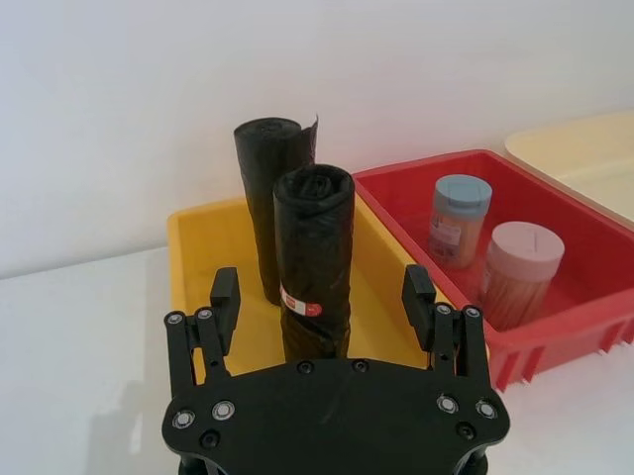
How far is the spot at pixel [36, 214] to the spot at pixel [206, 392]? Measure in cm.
~39.2 centimeters
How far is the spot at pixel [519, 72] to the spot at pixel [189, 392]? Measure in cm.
~53.6 centimeters
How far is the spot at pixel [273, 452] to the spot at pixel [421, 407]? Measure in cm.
~4.0 centimeters
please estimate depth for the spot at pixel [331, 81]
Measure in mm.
~412 millimeters
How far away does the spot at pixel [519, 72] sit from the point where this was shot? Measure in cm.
~48.3 centimeters
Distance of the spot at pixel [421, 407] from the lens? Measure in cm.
~10.3 centimeters
